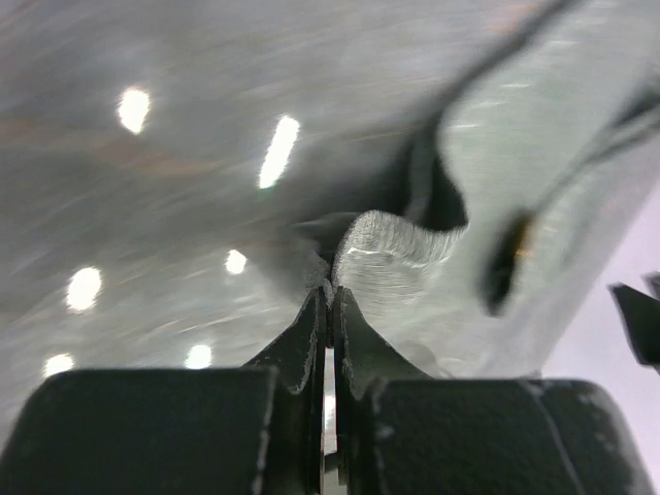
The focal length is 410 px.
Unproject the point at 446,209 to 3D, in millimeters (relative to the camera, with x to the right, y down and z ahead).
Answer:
(59, -21, 217)

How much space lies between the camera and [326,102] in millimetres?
152

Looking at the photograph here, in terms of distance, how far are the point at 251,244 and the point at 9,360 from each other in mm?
84

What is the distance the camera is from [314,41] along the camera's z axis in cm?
13.7

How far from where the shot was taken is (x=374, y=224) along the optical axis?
7.25 inches

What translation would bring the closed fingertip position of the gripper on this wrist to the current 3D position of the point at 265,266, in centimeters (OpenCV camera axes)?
(-2.8, -1.1, 2.2)

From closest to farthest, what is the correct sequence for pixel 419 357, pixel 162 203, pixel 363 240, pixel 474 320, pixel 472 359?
pixel 162 203, pixel 363 240, pixel 419 357, pixel 474 320, pixel 472 359

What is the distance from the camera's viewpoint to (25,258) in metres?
0.11

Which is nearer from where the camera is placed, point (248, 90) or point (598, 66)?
point (248, 90)

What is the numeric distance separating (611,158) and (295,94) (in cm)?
40.3

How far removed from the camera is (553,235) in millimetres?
402

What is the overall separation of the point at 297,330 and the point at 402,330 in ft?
0.63

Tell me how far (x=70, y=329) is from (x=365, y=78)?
0.14m

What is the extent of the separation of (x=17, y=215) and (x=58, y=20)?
50mm

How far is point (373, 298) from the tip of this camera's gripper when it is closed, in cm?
6.8

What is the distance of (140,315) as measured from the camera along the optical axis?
14.3cm

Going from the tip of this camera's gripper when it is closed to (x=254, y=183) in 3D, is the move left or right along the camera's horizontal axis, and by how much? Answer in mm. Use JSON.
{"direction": "left", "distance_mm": 28}

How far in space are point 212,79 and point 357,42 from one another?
0.191 ft

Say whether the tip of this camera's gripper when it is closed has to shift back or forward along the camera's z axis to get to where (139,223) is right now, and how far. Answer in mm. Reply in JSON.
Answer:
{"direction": "back", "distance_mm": 21}

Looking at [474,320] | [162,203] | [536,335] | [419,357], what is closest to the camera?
[162,203]

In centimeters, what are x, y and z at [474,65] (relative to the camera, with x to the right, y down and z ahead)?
(6.9, -9.1, 19.9)

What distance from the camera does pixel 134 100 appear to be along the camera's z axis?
0.11m

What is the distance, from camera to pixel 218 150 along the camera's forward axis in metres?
0.13

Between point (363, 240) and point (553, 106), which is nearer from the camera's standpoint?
point (363, 240)

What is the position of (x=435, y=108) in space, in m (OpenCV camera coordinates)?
(0.048, -0.068, 0.195)

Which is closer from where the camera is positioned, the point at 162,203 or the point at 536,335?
the point at 162,203

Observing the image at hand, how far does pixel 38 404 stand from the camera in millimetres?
32
